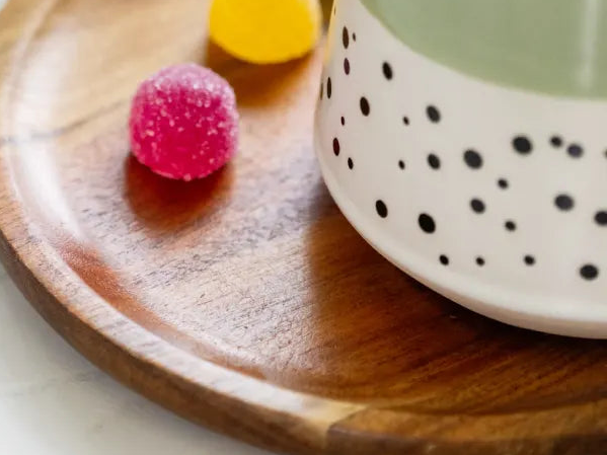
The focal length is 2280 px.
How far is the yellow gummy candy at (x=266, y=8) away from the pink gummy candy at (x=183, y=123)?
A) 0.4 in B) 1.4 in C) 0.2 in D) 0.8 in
B) 1.4 in

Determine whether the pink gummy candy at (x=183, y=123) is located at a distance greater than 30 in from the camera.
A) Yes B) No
B) No

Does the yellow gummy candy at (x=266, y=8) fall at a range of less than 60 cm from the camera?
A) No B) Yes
B) Yes

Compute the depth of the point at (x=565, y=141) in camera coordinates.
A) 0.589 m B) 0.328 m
B) 0.328 m

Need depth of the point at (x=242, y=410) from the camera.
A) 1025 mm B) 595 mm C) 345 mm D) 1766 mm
C) 345 mm

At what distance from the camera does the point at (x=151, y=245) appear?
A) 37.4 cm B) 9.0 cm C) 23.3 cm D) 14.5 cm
A) 37.4 cm

